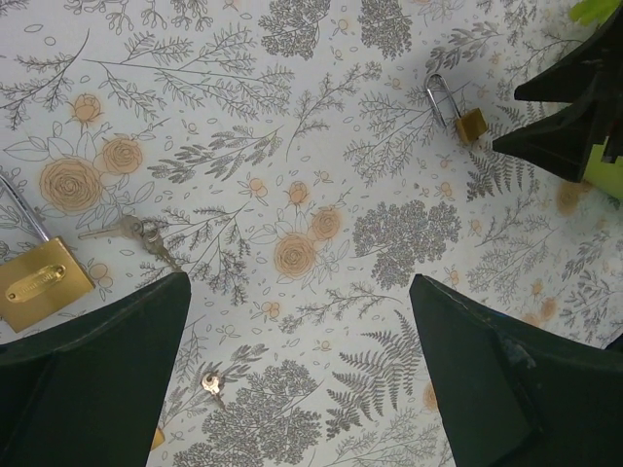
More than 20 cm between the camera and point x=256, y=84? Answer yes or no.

yes

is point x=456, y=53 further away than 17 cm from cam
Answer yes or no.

yes

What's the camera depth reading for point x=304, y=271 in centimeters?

I'd estimate 34.8 cm.

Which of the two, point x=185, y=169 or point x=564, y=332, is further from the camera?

I think point x=564, y=332.

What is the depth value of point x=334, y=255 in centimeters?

The camera is 35.7 cm from point x=334, y=255.

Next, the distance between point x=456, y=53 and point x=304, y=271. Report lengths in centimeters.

About 27.1 cm, straight-line.

